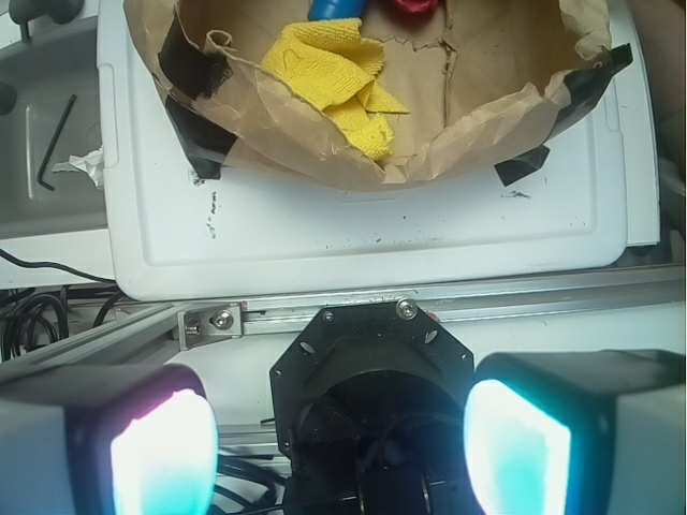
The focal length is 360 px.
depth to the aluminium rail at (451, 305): 10 in
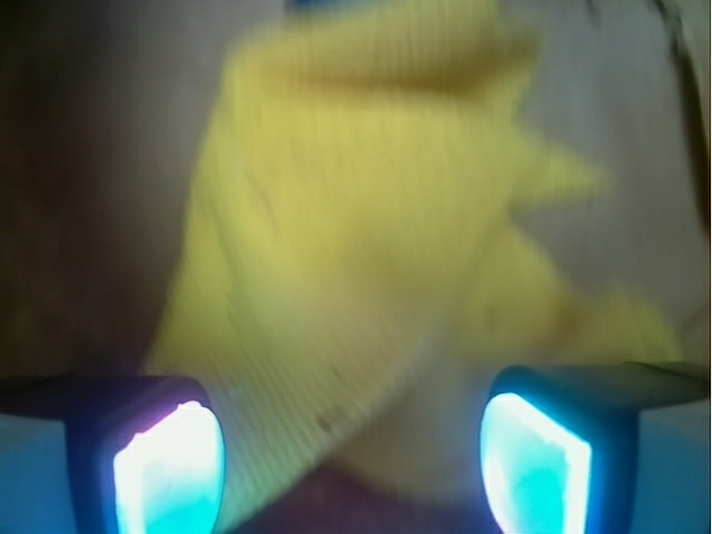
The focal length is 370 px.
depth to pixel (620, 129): 4 in
